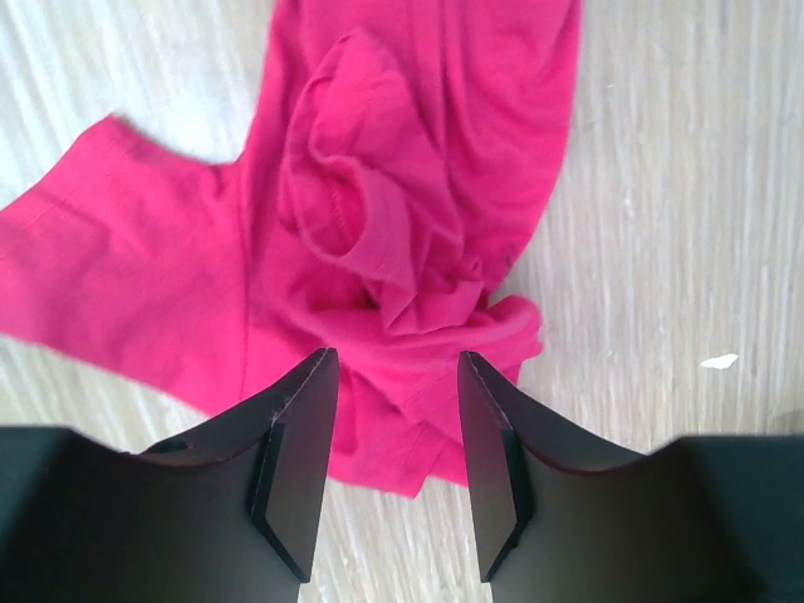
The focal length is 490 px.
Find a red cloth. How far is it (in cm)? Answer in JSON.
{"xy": [383, 195], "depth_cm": 20.2}
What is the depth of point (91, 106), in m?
0.239
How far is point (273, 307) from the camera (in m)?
0.271
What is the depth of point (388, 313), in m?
0.219
